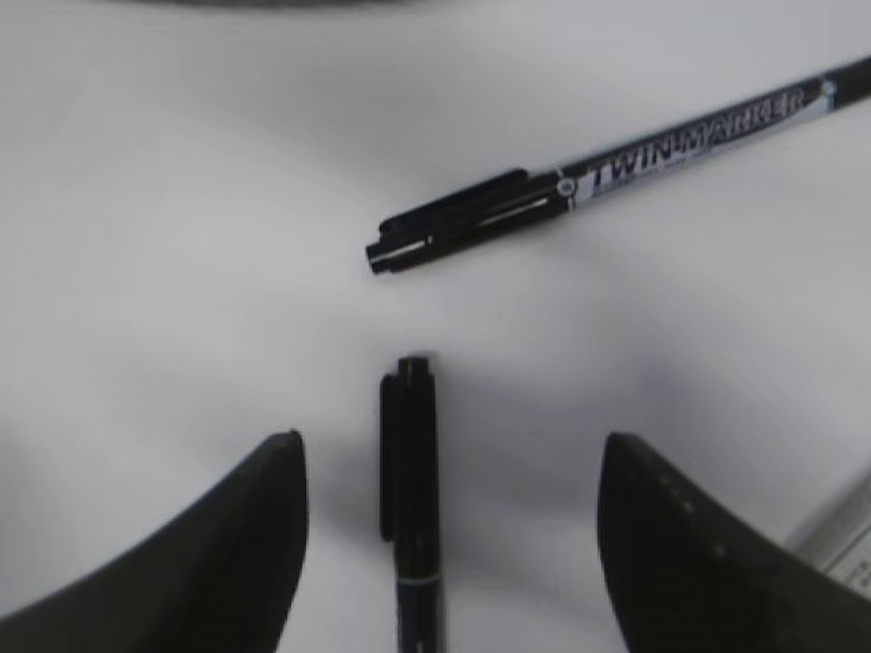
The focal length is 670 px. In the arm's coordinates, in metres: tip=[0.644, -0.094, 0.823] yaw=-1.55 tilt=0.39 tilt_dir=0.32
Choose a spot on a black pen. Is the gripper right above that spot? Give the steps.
Black pen: pixel (410, 445)
Spot straight below the gripper: (468, 429)
Gap right in the image ≈ -0.014 m
Gap up in the image ≈ -0.003 m
Image right, in the arm's axes = (cos(yaw), sin(yaw)) = (cos(-1.55), sin(-1.55)) = (0.021, -1.000)
Image up, in the arm's axes = (-sin(yaw), cos(yaw)) = (1.000, 0.021)
Move = gap right × image right + gap up × image up = -0.014 × (0.021, -1.000) + (-0.003) × (1.000, 0.021) = (-0.003, 0.014) m
Target = tip + move = (0.644, -0.094) + (-0.003, 0.014) = (0.641, -0.080) m
Length of the move = √((-0.003)² + 0.014²) = 0.014 m
Lined up (within 0.02 m)? 0.014 < 0.02, so yes
